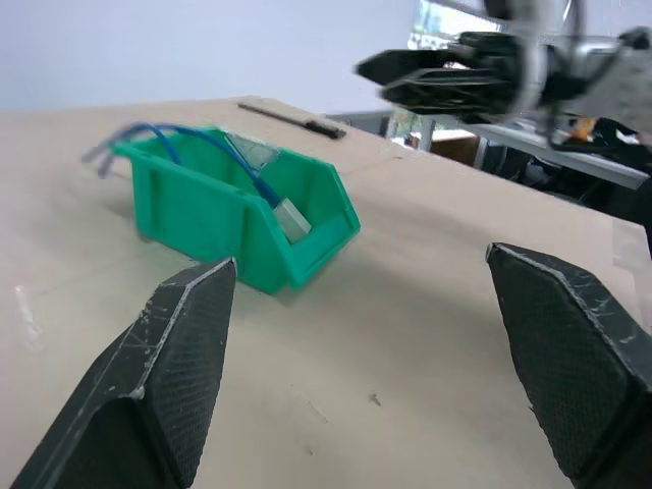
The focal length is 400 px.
> Using depth, how far is the bin at pixel (234, 218) from point (149, 169)?
8.1 centimeters
> Give me the depth of point (112, 214).
37.8 centimeters
> How far does the bin at pixel (234, 218) lie from the point of view of this shot?
27.7 centimeters
> Tell me the distance between the camera and point (569, 344).
6.8 centimeters
> So how much further back is point (249, 295) than point (212, 280), then?
22.0 centimeters
> Quick one: depth of point (149, 169)?
29.8 centimeters
